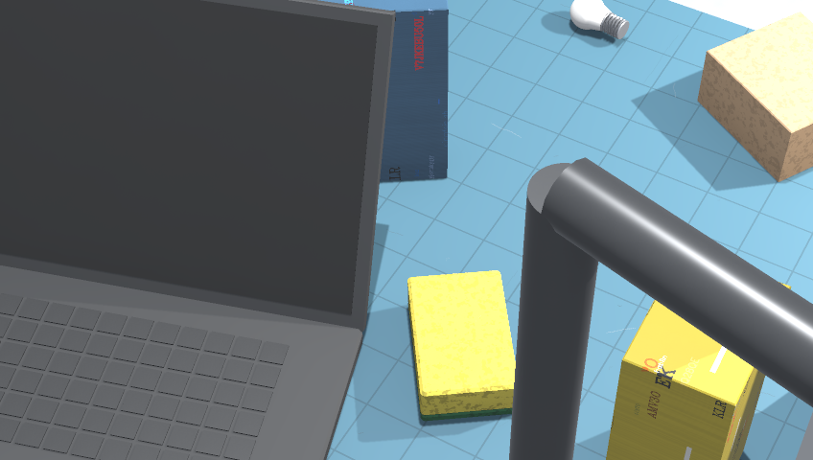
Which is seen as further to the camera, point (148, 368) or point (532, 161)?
point (532, 161)

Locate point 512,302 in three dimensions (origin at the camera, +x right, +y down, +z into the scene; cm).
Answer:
(7.3, 5.0, 101.6)

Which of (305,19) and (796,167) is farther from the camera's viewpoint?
(796,167)

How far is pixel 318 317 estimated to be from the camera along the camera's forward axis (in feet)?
3.255

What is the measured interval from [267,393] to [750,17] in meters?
1.384

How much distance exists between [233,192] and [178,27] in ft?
0.373

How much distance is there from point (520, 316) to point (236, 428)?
46.6 centimetres

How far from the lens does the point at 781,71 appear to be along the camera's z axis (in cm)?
108.5

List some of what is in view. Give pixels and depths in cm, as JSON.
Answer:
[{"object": "box", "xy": [681, 395], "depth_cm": 77.4}, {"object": "bulb", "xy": [597, 18], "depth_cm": 117.5}]

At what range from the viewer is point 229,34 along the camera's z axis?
93.7cm

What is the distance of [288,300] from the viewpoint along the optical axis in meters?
0.992

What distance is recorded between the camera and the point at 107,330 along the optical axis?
99.0 centimetres

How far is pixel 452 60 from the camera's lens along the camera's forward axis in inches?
46.28

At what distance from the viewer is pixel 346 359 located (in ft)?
3.190

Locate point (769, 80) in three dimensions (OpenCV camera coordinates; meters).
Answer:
(0.266, -0.110, 1.079)

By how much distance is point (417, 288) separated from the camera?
985mm

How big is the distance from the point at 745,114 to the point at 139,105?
1.452ft

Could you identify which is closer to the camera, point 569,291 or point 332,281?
point 569,291
